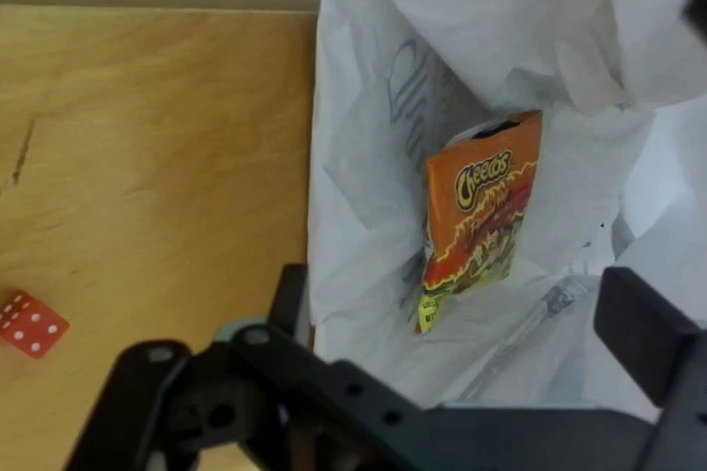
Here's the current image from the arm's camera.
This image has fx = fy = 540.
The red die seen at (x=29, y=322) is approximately 2.0 cm in width.
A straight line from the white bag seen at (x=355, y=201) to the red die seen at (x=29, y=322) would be 16.4 cm long.
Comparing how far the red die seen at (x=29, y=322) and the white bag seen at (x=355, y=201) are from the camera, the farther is the white bag.
